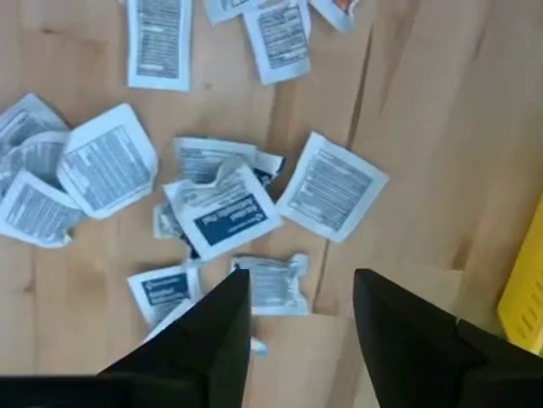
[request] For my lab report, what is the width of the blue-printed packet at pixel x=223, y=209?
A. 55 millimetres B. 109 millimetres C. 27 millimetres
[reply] A
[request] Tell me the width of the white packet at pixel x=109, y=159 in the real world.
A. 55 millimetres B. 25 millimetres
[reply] A
